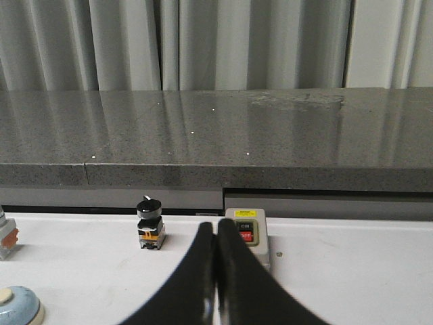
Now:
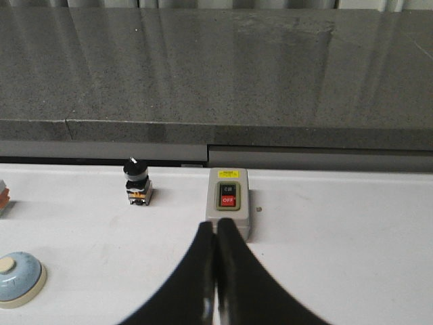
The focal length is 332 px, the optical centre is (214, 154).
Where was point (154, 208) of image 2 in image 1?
[166, 252]
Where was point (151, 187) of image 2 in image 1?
[164, 232]
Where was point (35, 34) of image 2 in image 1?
[66, 107]
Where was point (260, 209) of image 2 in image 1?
[280, 254]
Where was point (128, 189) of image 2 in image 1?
[139, 229]
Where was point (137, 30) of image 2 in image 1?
[158, 103]
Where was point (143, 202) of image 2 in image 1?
[154, 245]
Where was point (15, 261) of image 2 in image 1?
[13, 294]
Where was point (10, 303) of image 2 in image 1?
out of view
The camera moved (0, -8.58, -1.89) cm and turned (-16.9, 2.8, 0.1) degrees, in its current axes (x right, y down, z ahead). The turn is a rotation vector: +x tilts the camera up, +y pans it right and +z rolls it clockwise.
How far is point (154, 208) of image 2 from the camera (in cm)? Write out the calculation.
Match in image 1: (166, 252)
Lens distortion: small
Corrected for the turn = (166, 252) rotated by (16.9, -2.8, -0.1) degrees = (152, 152)
Parallax in y = 152 - 208 = -56 px
Pixels from centre = 152 - 154 = -2 px
Depth = (focal length × move down - pixels from centre × move ahead) / parallax = (332 × (-8.58) - (-2) × (-1.89)) / (-56) = (-2848.56 - 3.78) / (-56) = -2852.34 / (-56) = 50.9 cm
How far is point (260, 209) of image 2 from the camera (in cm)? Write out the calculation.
Match in image 1: (280, 254)
Lens distortion: small
Corrected for the turn = (280, 254) rotated by (16.9, -2.8, -0.1) degrees = (261, 153)
Parallax in y = 153 - 209 = -56 px
Pixels from centre = 153 - 154 = -1 px
Depth = (focal length × move down - pixels from centre × move ahead) / parallax = (332 × (-8.58) - (-1) × (-1.89)) / (-56) = (-2848.56 - 1.89) / (-56) = -2850.45 / (-56) = 50.9 cm
